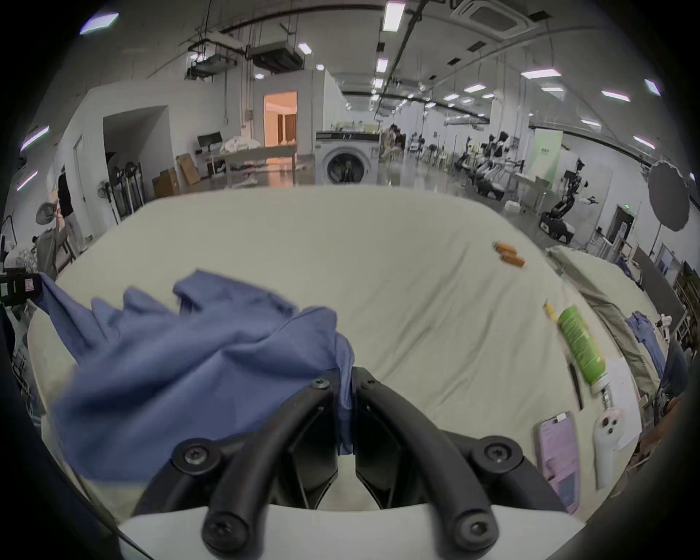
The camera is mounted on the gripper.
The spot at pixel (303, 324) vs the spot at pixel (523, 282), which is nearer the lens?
The spot at pixel (303, 324).
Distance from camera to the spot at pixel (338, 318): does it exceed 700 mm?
Nope.
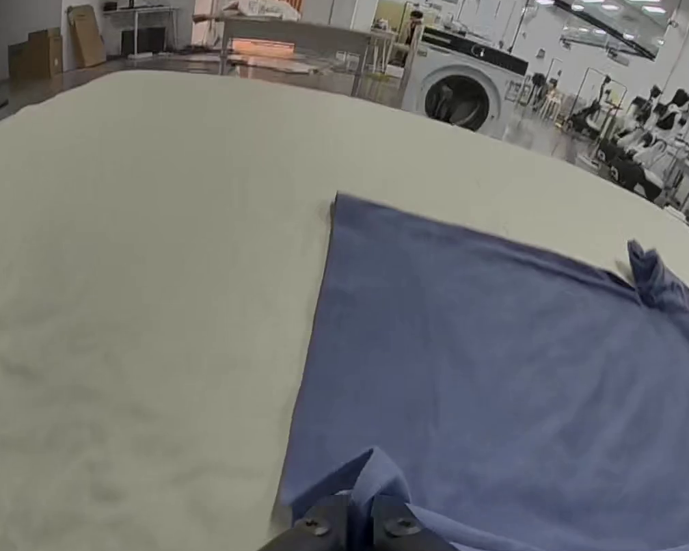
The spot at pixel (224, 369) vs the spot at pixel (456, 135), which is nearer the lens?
The spot at pixel (224, 369).
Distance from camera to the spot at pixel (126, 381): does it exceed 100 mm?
Yep.
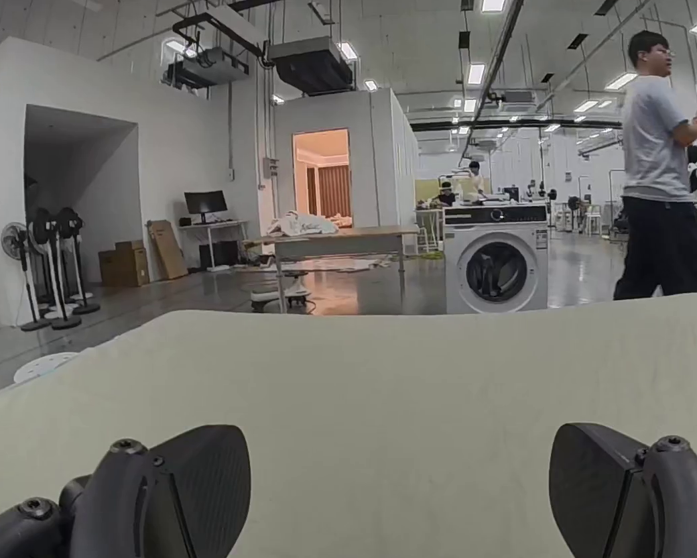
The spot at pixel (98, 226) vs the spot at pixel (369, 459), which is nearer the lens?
The spot at pixel (369, 459).
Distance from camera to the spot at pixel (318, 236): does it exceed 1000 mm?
Yep.
